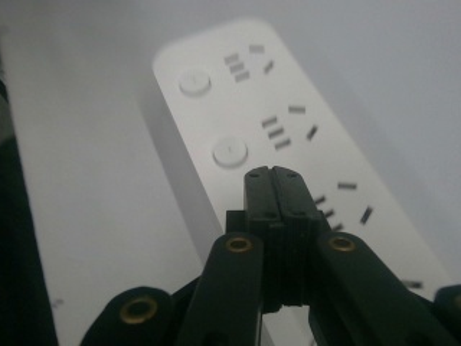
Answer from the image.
Operator: how far away is the round button @ (231,147) from the camera in this shot
In centimeters, please. Reply in plain English.
Robot: Somewhere near 14 cm.
